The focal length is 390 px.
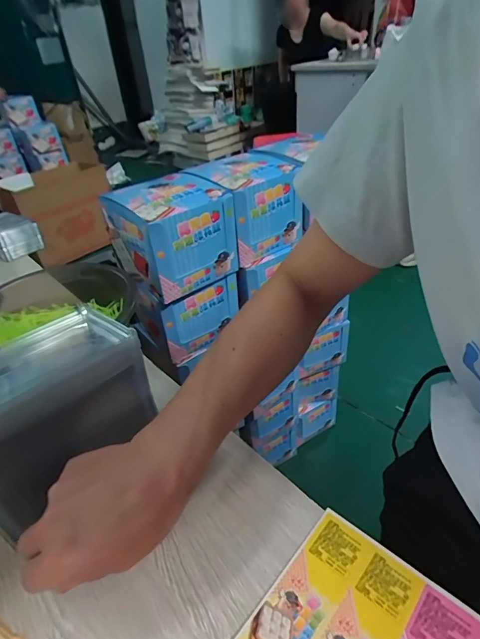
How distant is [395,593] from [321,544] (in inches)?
2.31

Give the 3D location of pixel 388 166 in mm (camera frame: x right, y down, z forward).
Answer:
(98, -101, 261)

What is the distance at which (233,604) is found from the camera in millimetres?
288

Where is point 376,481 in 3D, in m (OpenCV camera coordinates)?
(0.392, 0.465, 1.132)

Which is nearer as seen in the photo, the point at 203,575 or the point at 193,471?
the point at 193,471

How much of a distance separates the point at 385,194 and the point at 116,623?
1.194 feet

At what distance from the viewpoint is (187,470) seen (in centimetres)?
26.7

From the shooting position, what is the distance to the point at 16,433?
26.3 centimetres

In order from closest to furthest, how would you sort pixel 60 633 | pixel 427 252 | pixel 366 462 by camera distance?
pixel 427 252, pixel 60 633, pixel 366 462

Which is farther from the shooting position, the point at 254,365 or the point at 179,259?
the point at 179,259

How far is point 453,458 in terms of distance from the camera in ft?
1.10

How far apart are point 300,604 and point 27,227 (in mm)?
842

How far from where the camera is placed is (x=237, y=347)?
1.072 ft

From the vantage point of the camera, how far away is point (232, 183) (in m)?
0.63

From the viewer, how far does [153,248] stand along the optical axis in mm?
545

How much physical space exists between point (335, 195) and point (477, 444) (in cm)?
23.4

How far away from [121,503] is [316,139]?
0.74 m

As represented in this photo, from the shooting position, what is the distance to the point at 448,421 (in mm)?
355

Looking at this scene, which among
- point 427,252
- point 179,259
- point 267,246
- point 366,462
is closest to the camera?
point 427,252

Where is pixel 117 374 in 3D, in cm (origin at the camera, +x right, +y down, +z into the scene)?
(-9.6, 4.3, 30.7)

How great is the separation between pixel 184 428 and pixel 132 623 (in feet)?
0.49

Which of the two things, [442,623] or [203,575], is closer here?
[442,623]

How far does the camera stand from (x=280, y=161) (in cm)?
69.2
